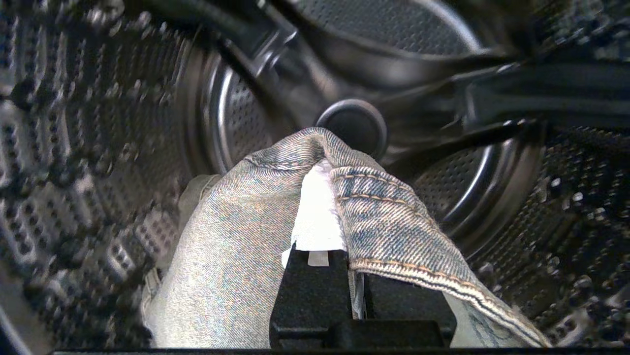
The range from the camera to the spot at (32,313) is 8.6 in.
